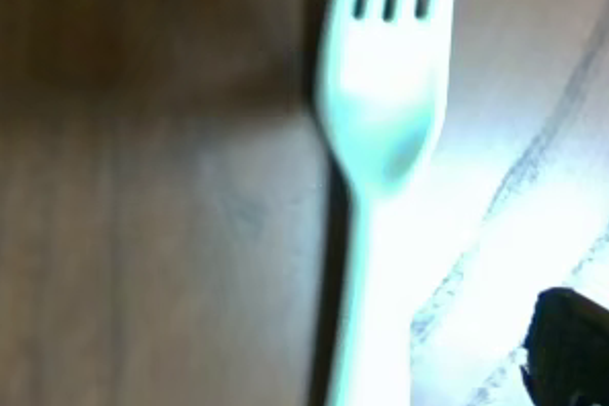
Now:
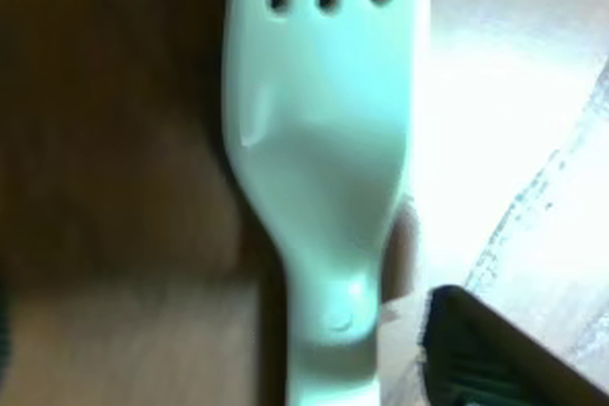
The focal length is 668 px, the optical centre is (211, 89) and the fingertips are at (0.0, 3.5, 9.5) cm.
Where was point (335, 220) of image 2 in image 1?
[381, 164]
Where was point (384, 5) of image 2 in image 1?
[423, 20]
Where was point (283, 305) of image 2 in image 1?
[345, 219]
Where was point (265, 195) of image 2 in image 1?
[339, 135]
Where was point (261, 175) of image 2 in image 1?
[338, 119]
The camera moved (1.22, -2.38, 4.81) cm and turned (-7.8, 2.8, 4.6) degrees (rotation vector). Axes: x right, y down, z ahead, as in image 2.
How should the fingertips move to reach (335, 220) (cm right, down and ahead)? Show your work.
In image 1: (381, 164)
Lens distortion: small
Corrected for the turn = (381, 164) rotated by (7.8, -2.8, -4.6) degrees = (348, 60)
Disparity in y = 60 − 220 = -160 px
Pixels from centre = 60 − 89 = -29 px
Depth = (focal length × move down − pixels from centre × move ahead) / disparity = (668 × (-2.38) − (-29) × 4.81) / (-160) = (-1589.84 − (-139.49)) / (-160) = -1450.35 / (-160) = 9.1 cm
Right of the camera = (x − centre x) × depth / focal length = (335 − 211) × 9.1 / 668 = 1.7 cm
Down from the camera = (y − centre y) × depth / focal length = (220 − 89) × 9.1 / 668 = 1.8 cm
From the fingertips = (right, down, depth) − fingertips = (1.7, 1.8, 9.1) − (0.0, 3.5, 9.5) = (1.7, -1.7, -0.4) cm
Would the fingertips close on that exact spot? maybe
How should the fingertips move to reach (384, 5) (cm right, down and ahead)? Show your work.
In image 1: (423, 20)
Lens distortion: small
Corrected for the turn = (423, 20) rotated by (7.8, -2.8, -4.6) degrees = (383, -88)
Disparity in y = -88 − 5 = -93 px
Pixels from centre = -88 − 89 = -177 px
Depth = (focal length × move down − pixels from centre × move ahead) / disparity = (668 × (-2.38) − (-177) × 4.81) / (-93) = (-1589.84 − (-851.37)) / (-93) = -738.47 / (-93) = 7.9 cm
Right of the camera = (x − centre x) × depth / focal length = (384 − 211) × 7.9 / 668 = 2.0 cm
Down from the camera = (y − centre y) × depth / focal length = (5 − 89) × 7.9 / 668 = -1.0 cm
From the fingertips = (right, down, depth) − fingertips = (2.0, -1.0, 7.9) − (0.0, 3.5, 9.5) = (2.0, -4.5, -1.6) cm
Would the fingertips close on that exact spot? no
